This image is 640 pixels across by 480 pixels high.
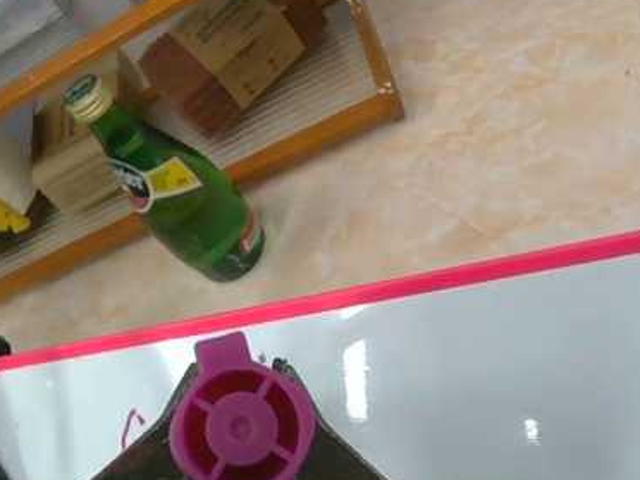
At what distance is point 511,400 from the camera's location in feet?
0.627

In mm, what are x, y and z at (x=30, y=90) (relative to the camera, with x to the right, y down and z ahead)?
(-219, -113, 500)

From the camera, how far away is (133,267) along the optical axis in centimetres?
58.4

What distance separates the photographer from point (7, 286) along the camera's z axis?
62.6cm

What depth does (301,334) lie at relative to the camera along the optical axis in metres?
0.213

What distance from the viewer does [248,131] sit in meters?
0.595

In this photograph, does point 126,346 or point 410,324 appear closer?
point 410,324

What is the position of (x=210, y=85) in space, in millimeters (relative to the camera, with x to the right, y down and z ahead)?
(-92, -129, 568)

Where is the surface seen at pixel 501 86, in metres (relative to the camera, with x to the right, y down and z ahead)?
(0.133, -0.112, 0.517)

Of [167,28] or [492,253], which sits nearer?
[492,253]

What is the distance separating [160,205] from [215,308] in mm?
106

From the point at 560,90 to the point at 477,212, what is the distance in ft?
0.360

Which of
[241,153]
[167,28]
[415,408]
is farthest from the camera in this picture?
[167,28]

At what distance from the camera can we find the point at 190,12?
0.619 metres

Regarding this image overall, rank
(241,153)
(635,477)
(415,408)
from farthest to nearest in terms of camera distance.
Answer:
(241,153)
(415,408)
(635,477)

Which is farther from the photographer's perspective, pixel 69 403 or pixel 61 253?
pixel 61 253

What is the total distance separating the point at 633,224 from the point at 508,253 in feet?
0.238

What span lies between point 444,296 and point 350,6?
41.9 cm

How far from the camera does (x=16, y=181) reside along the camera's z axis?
0.622 meters

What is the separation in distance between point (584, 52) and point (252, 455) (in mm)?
493

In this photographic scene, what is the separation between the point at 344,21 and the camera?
0.595 m

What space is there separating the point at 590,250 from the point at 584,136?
0.306 m

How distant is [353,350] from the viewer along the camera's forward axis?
20.7cm
